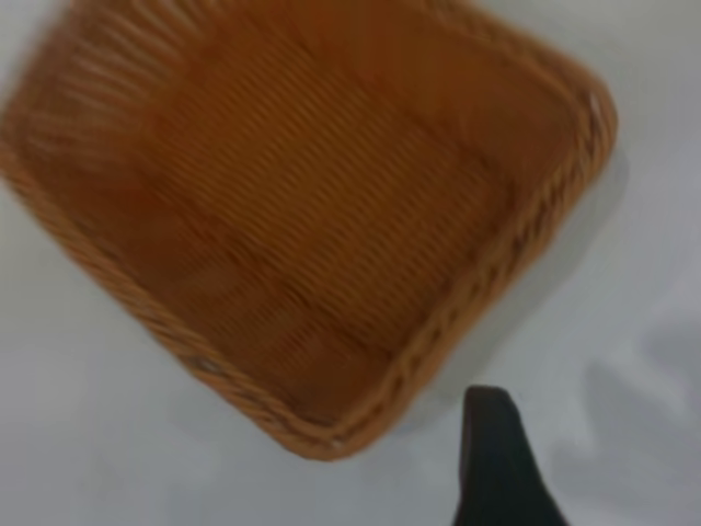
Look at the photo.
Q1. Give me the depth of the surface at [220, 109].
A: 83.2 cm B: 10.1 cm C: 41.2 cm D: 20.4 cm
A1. C

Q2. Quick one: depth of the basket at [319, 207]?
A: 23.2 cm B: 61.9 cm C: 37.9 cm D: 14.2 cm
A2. C

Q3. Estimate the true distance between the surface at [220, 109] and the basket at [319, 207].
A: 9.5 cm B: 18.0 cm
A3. A

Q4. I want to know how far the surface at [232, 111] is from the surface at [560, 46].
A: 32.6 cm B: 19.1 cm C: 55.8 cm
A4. B

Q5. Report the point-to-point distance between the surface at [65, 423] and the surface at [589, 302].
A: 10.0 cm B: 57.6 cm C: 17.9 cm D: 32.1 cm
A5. D

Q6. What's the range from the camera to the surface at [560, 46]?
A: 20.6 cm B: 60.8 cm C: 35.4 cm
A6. C

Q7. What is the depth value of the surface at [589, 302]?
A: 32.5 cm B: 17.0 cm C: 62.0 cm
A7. A

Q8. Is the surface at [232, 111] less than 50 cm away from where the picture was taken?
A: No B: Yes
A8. B

